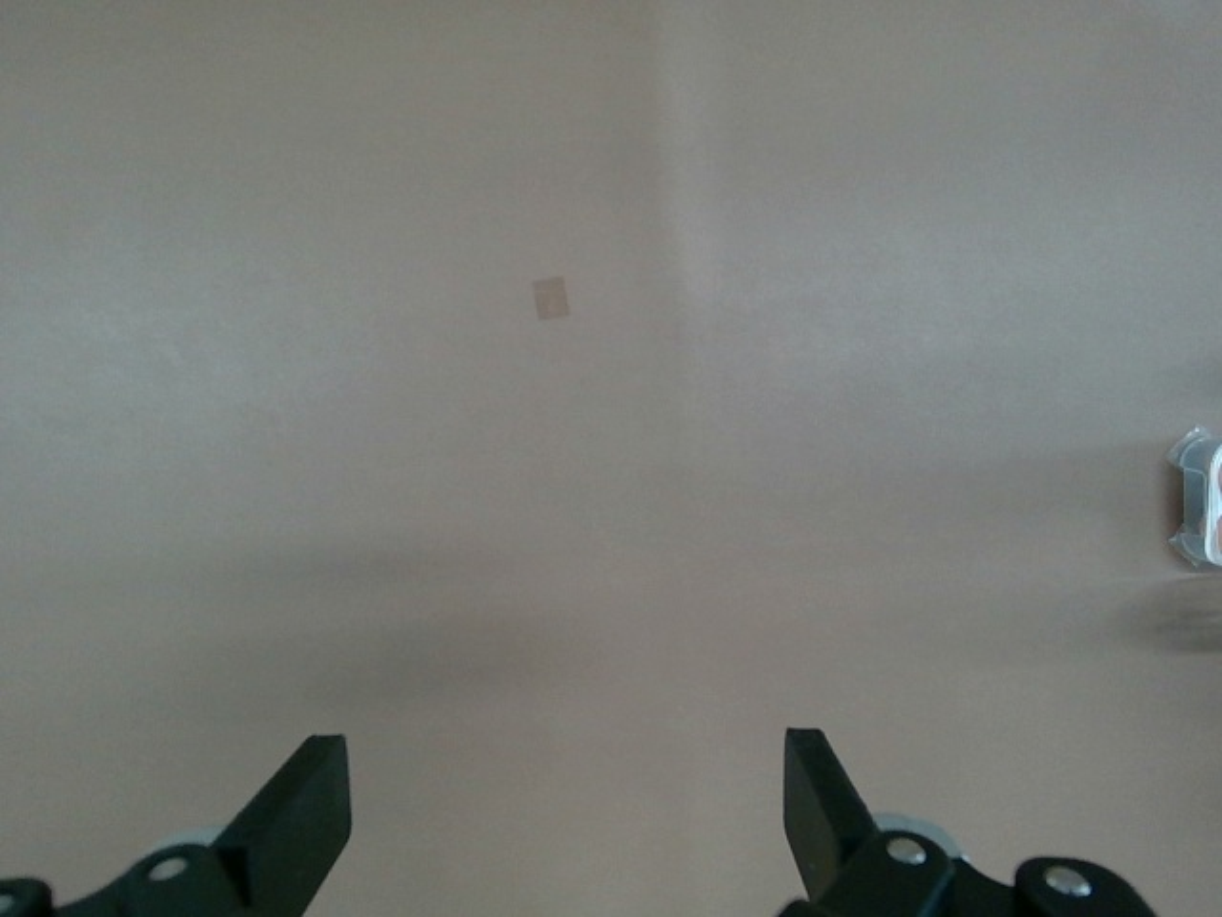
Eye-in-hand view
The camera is 563 millimetres above the table.
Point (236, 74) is 0 millimetres above the table.
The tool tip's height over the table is 406 millimetres.
